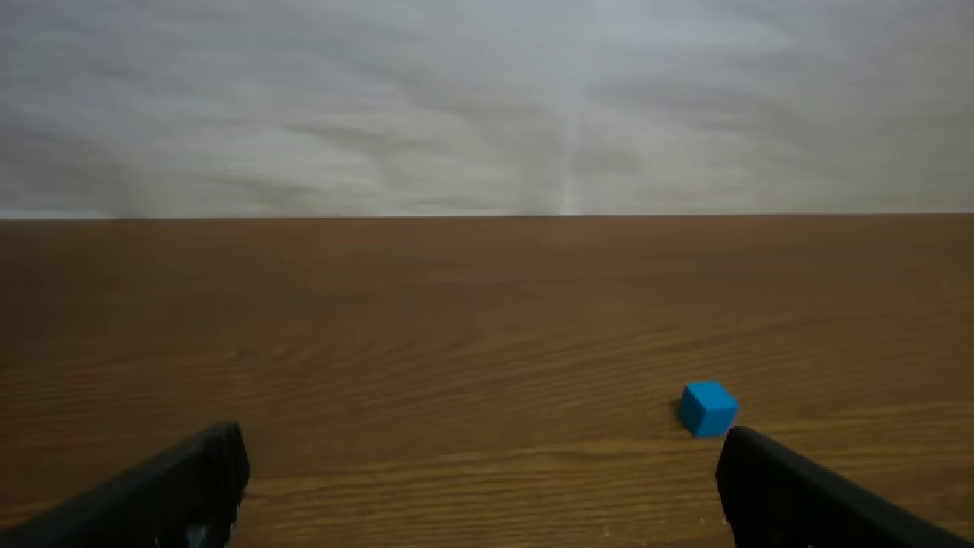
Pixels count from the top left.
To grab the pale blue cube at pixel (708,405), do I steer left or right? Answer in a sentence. The side of the gripper that the pale blue cube at pixel (708,405) is on is the right.
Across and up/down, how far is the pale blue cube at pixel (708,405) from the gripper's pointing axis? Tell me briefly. The gripper should go 14.5 centimeters right and 15.4 centimeters down.
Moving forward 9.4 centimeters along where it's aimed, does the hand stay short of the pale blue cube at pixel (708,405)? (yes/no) yes
